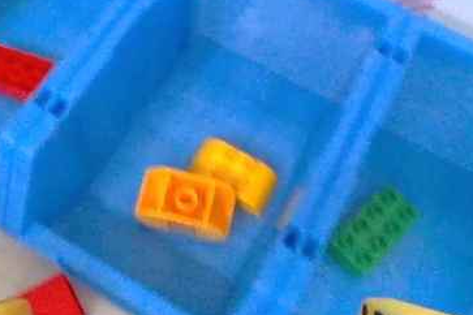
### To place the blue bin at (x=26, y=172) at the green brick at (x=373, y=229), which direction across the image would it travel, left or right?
right

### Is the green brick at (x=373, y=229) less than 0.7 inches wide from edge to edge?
no

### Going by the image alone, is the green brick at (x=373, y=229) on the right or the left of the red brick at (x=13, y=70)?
right

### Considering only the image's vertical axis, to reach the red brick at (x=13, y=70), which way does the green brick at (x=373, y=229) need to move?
up

